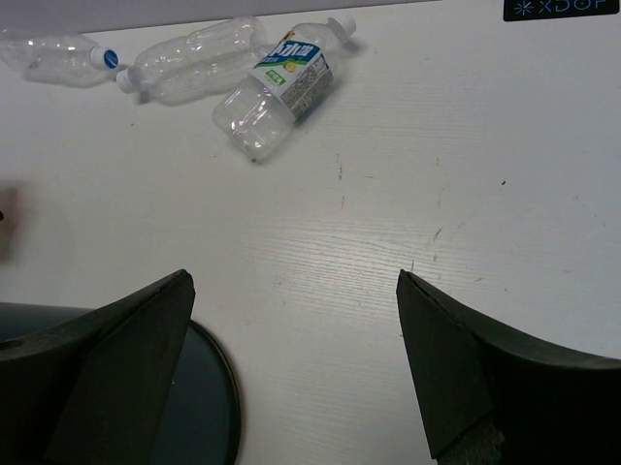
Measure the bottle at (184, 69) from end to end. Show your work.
True span ≈ 20.7 cm
Edges: (122, 90), (266, 42)
Apparent span = √((266 − 122)² + (90 − 42)²) = 152 px
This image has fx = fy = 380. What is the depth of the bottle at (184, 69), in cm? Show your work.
Depth = focal length × true span / apparent span = 380 × 20.7 / 152 = 51.8 cm
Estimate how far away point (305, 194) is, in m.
0.440
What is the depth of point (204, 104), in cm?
51.3
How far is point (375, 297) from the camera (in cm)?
38.9
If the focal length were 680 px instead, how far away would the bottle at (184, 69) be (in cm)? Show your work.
Depth = focal length × true span / apparent span = 680 × 20.7 / 152 = 92.6 cm
